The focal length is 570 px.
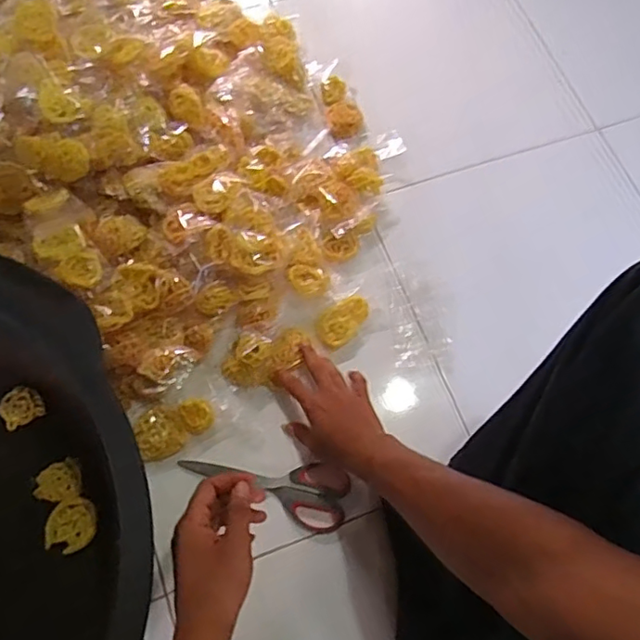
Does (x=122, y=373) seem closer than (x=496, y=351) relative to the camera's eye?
Yes

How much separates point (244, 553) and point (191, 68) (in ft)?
2.21

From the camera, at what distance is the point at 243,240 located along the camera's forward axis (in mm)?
696

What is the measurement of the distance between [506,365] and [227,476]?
66.5 centimetres

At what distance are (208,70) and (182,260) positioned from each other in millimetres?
313

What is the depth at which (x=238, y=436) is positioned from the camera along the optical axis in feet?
2.28

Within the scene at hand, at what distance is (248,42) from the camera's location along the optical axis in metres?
0.83

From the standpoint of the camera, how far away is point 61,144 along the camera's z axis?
71.4 cm

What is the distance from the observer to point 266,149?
0.80 m

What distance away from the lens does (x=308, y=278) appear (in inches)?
28.97

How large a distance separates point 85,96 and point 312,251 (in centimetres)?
36.0

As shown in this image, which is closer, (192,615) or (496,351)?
(192,615)

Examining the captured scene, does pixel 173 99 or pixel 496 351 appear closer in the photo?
pixel 173 99

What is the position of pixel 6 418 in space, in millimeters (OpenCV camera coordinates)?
(-368, 116, 673)

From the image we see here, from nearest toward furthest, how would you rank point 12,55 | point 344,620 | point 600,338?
1. point 600,338
2. point 344,620
3. point 12,55

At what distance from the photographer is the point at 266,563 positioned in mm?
638

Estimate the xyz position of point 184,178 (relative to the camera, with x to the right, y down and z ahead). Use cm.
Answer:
(-17.3, -18.0, 72.8)

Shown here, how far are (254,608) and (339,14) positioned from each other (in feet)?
2.83

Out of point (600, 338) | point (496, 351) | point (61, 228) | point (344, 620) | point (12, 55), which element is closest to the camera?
point (600, 338)

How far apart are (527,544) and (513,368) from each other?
26.75 inches

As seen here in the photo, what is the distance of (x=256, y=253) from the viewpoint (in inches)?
27.42

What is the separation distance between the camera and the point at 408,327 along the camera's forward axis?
750 mm

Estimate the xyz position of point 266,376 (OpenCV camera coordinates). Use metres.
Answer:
(-0.065, 0.069, 0.700)
